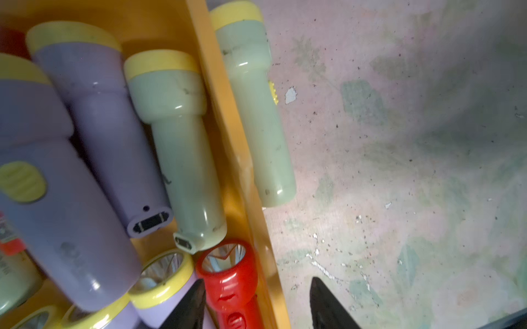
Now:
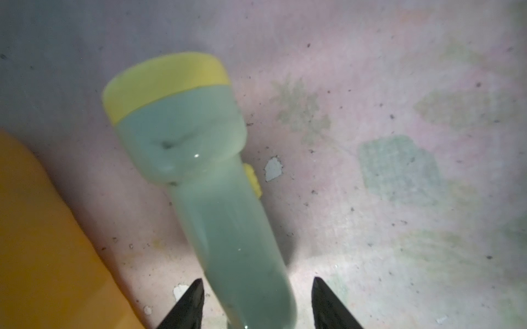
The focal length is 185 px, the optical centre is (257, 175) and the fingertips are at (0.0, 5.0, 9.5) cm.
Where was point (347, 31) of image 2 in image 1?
[336, 15]
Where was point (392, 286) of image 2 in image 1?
[360, 181]
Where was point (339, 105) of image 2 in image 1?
[331, 58]
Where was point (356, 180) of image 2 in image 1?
[339, 106]
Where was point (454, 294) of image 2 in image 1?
[394, 186]
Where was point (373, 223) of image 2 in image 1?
[349, 136]
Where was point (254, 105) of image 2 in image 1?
[281, 51]
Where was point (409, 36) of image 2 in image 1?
[366, 23]
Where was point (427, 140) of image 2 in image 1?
[376, 84]
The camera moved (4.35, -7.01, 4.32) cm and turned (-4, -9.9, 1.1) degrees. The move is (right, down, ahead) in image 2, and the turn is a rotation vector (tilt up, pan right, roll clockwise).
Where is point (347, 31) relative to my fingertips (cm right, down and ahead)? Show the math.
Match in image 1: (336, 15)
Lens distortion: small, but non-square pixels can throw off triangulation
Depth ≈ 8.2 cm
Right of the camera ≈ 4.0 cm
Down from the camera ≈ -6.0 cm
From the fingertips = (right, down, depth) - fingertips = (4.0, -6.0, 8.2) - (0.0, 5.0, 9.5) = (4.0, -11.0, -1.3) cm
Between the fingers? no
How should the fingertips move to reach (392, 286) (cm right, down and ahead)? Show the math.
Match in image 1: (360, 181)
Lens distortion: small
Corrected for the turn = (360, 181) rotated by (4, 9.9, -1.1) degrees = (407, 165)
Shift in y = 165 - 286 = -121 px
Pixels from centre = 165 - 175 = -10 px
Depth = (focal length · move down - pixels from centre · move ahead) / shift = (185 · (-7.01) - (-10) · 4.32) / (-121) = (-1296.85 - (-43.2)) / (-121) = -1253.65 / (-121) = 10.4 cm
Right of the camera ≈ 7.6 cm
Down from the camera ≈ 5.8 cm
From the fingertips = (right, down, depth) - fingertips = (7.6, 5.8, 10.4) - (0.0, 5.0, 9.5) = (7.6, 0.8, 0.9) cm
Between the fingers? no
